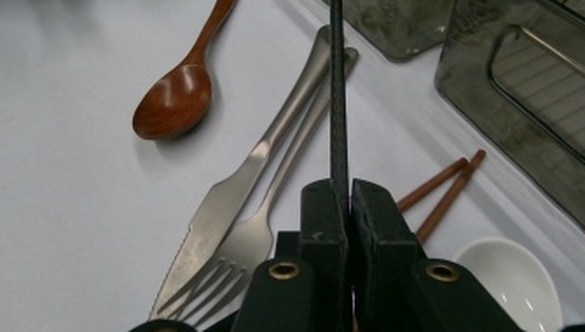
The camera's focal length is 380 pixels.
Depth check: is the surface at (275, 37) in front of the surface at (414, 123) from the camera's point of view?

No

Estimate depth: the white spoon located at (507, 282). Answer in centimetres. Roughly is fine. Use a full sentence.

By my estimate, the white spoon located at (507, 282) is 14 centimetres from the camera.

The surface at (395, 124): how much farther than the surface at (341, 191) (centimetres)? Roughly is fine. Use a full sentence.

The additional distance from the camera to the surface at (395, 124), beyond the surface at (341, 191), is 11 centimetres.

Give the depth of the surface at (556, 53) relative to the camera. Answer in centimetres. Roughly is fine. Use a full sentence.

From the viewpoint of this photo, the surface at (556, 53) is 14 centimetres away.

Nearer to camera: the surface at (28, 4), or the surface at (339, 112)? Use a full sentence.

Of the surface at (28, 4) and the surface at (339, 112), the camera is closer to the surface at (339, 112).

